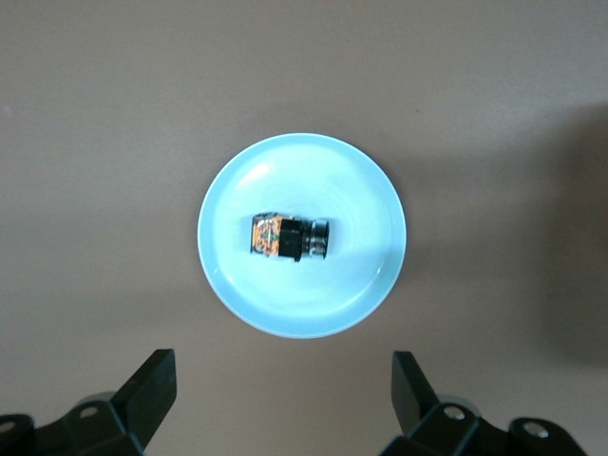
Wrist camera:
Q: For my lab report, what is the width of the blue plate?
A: 0.185 m
